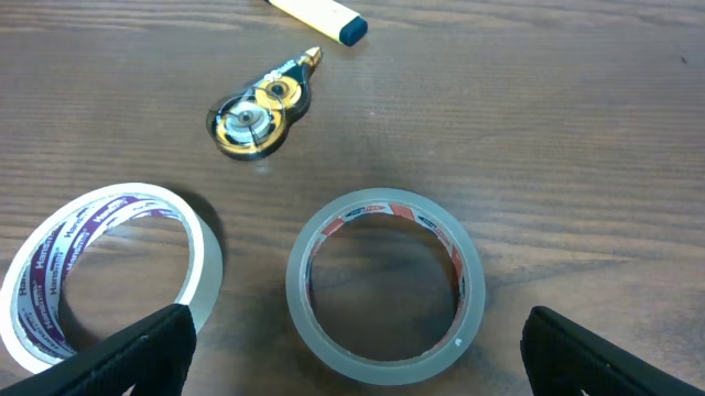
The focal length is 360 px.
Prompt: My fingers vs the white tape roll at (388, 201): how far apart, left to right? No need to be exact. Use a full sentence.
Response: The off-center distance of the white tape roll at (388, 201) from the gripper centerline is 18 millimetres right.

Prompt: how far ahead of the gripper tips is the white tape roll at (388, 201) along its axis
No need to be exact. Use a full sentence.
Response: In the pointing direction, the distance still to close between the jaws and the white tape roll at (388, 201) is 96 millimetres.

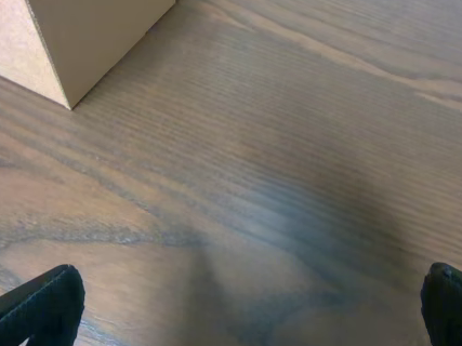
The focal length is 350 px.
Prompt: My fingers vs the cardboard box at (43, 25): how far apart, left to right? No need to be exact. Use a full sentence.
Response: The off-center distance of the cardboard box at (43, 25) from the gripper centerline is 102 millimetres left.

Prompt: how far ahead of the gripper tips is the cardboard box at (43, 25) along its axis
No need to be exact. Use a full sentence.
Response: In the pointing direction, the distance still to close between the jaws and the cardboard box at (43, 25) is 113 millimetres.

